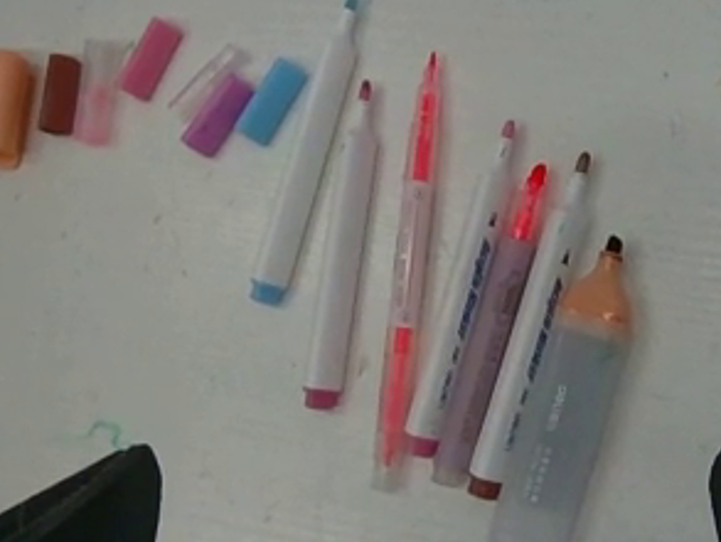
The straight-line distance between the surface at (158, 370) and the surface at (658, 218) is 187 mm.
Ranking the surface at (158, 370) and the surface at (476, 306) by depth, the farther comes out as the surface at (158, 370).
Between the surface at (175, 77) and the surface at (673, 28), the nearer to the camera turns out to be the surface at (673, 28).
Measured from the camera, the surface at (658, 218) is 292 mm away.
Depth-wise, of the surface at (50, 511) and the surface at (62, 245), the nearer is the surface at (50, 511).
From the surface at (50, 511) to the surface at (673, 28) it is 250 mm.
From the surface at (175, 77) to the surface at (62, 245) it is 79 mm.
